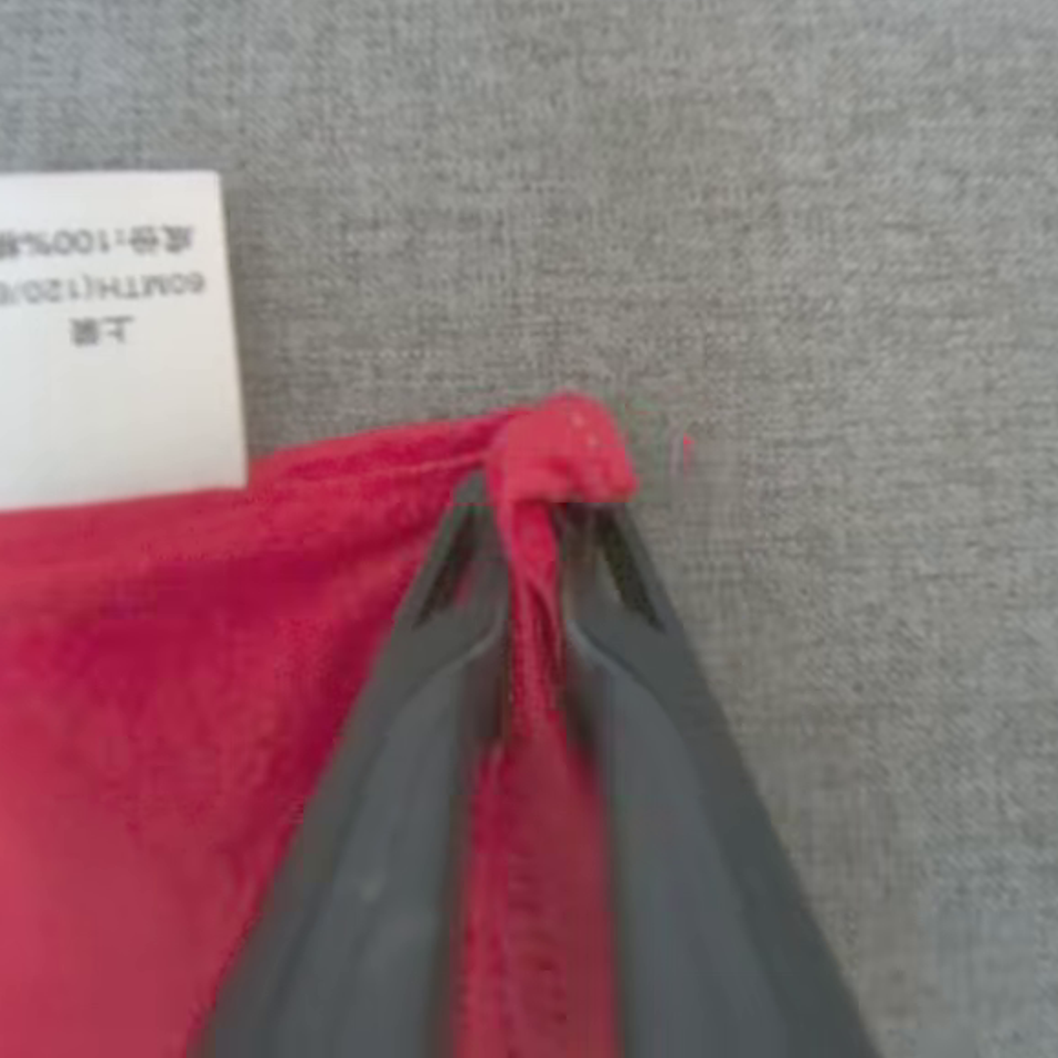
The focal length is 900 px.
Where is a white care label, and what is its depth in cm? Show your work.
Location: (92, 370)
Opposite edges: (75, 174), (101, 502)
Apparent size = √((101 − 75)² + (502 − 174)²) = 329 px
Real size ≈ 3.6 cm
Depth = focal length × real size ÷ apparent size = 900 × 3.6 ÷ 329 = 9.8 cm
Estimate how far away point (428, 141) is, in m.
0.098
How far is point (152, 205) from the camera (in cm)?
9.8
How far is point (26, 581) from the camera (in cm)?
9.7
